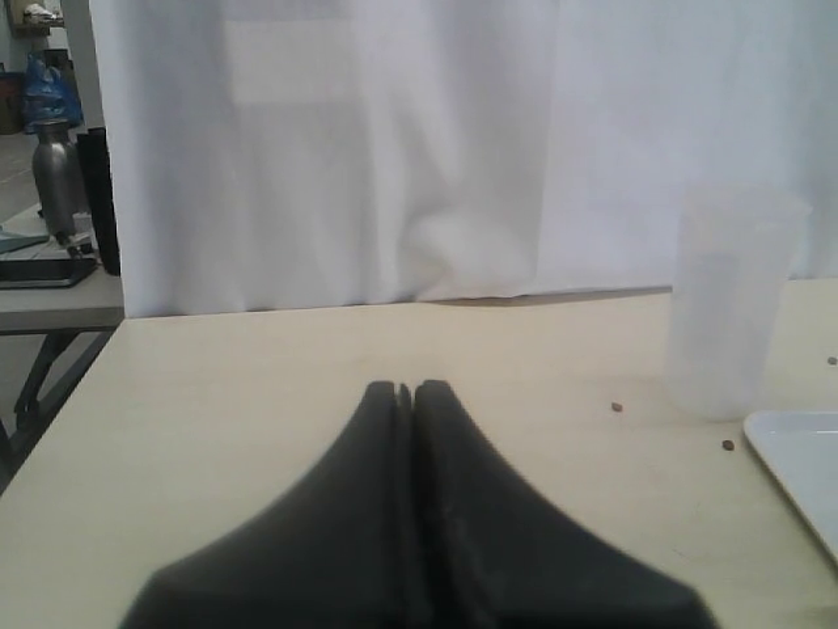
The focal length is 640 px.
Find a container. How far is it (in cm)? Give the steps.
Pixel: (727, 308)
Edge pixels: (695, 412), (752, 185)
Size in the image = √((752 − 695)² + (412 − 185)²) = 234 px
True size ≈ 17.9 cm
Depth = focal length × true size ÷ size in the image = 640 × 17.9 ÷ 234 = 49.0 cm
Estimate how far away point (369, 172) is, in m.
0.66
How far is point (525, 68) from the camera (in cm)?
62.2
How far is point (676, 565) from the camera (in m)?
0.38
